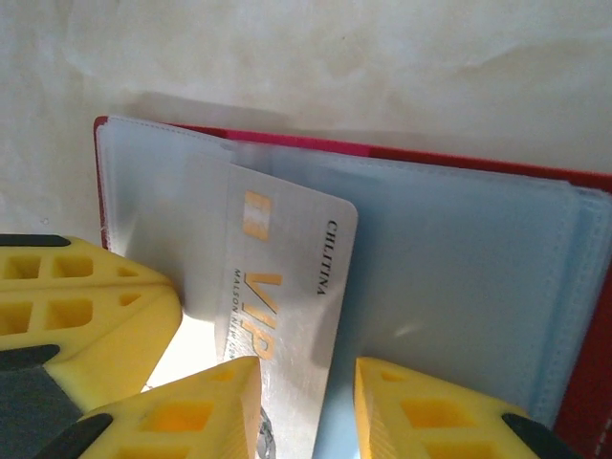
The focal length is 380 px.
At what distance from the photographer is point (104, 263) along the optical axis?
11.4 cm

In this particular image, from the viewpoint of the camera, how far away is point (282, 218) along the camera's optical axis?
92 mm

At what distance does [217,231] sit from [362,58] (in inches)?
2.30

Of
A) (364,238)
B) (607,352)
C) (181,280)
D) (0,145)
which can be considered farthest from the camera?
(0,145)

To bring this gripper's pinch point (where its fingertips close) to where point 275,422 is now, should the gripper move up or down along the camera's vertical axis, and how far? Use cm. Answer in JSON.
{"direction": "down", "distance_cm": 1.8}

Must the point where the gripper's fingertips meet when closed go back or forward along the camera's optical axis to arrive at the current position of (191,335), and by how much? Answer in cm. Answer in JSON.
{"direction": "forward", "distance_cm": 2.9}

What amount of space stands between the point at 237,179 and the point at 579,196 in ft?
0.242

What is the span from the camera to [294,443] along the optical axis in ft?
0.341

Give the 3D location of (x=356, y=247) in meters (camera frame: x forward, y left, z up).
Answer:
(0.087, -0.012, -0.003)

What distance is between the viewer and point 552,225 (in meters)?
0.066

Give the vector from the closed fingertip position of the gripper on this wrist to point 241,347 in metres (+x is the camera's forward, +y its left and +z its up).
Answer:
(0.015, 0.019, 0.002)

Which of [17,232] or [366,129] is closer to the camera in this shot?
[366,129]

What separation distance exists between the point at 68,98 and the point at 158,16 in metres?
0.061

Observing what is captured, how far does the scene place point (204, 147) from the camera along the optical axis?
10.4 centimetres

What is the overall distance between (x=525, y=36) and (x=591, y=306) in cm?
5.0

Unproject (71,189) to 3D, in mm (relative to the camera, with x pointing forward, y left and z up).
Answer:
(160, 101, 19)

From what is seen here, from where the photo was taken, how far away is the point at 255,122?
4.06 inches

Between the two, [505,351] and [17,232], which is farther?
[17,232]

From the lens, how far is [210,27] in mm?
105

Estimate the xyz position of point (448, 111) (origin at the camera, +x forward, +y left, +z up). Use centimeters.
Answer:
(7.7, -2.9, 2.5)

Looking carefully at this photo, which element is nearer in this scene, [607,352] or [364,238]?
[607,352]

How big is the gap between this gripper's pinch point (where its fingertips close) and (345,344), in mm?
12

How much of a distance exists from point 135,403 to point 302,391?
1.74 inches

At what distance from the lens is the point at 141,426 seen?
0.200 feet

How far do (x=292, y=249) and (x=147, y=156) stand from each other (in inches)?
2.37

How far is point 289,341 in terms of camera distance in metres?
0.098

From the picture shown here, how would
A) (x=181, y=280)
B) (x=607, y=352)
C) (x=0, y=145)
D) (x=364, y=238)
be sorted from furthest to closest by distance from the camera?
(x=0, y=145) → (x=181, y=280) → (x=364, y=238) → (x=607, y=352)
